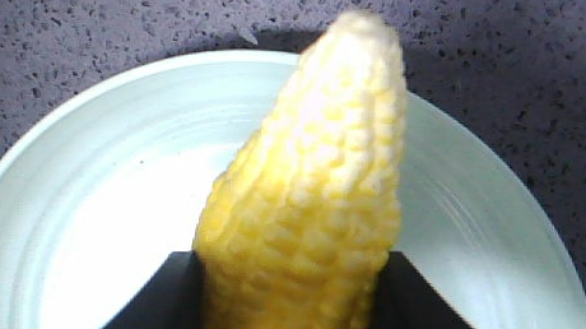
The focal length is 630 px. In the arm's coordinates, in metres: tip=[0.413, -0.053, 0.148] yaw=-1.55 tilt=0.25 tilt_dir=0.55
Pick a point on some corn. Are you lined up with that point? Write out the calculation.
Corn: at (298, 223)
Where the gripper would land: (289, 299)
Offset right in the picture ≈ 0.003 m
Offset up in the picture ≈ 0.018 m
Picture right, in the arm's axes = (cos(yaw), sin(yaw)) = (cos(-1.55), sin(-1.55)) = (0.021, -1.000)
Picture up, in the arm's axes = (-sin(yaw), cos(yaw)) = (1.000, 0.021)
Move = offset right · picture right + offset up · picture up = 0.003 · (0.021, -1.000) + 0.018 · (1.000, 0.021) = (0.018, -0.003) m
Goal = tip + move = (0.413, -0.053) + (0.018, -0.003) = (0.431, -0.056) m
Distance to move = √(0.018² + (-0.003)²) = 0.018 m
Lined up (within 0.02 m)? 0.018 < 0.02, so yes
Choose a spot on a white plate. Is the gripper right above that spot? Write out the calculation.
White plate: at (101, 189)
Where the gripper would land: (289, 299)
Offset right in the picture ≈ -0.069 m
Offset up in the picture ≈ 0.000 m
Picture right, in the arm's axes = (cos(yaw), sin(yaw)) = (cos(-1.55), sin(-1.55)) = (0.021, -1.000)
Picture up, in the arm's axes = (-sin(yaw), cos(yaw)) = (1.000, 0.021)
Move = offset right · picture right + offset up · picture up = -0.069 · (0.021, -1.000) + 0.000 · (1.000, 0.021) = (-0.001, 0.069) m
Goal = tip + move = (0.413, -0.053) + (-0.001, 0.069) = (0.412, 0.016) m
Distance to move = √((-0.001)² + 0.069²) = 0.069 m
Lined up (within 0.02 m)? 0.069 ≥ 0.02, so no
